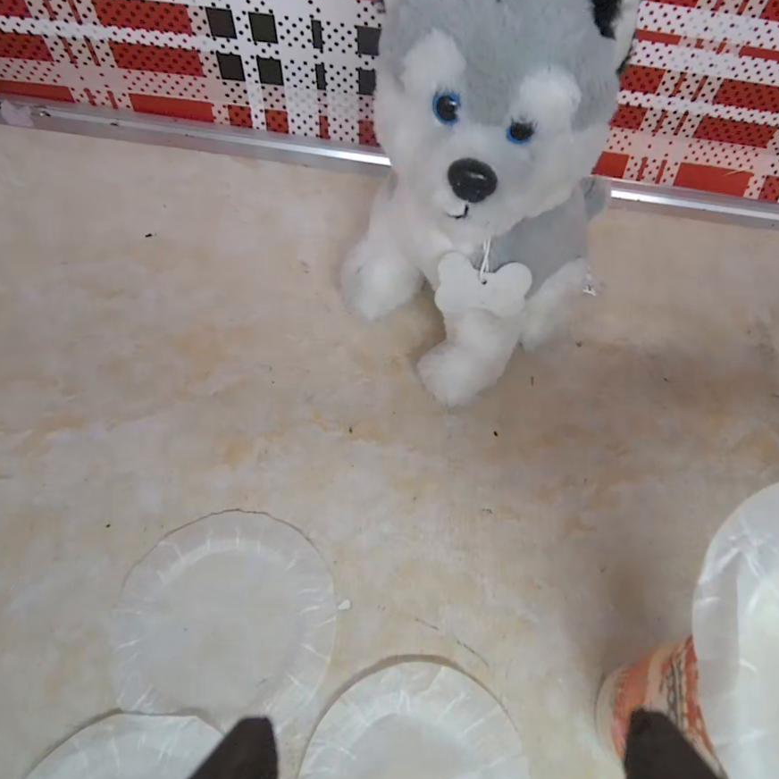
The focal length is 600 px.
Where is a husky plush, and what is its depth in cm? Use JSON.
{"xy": [507, 33], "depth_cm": 24.7}
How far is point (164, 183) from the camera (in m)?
0.462
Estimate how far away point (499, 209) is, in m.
0.281
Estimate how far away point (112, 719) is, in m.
0.303
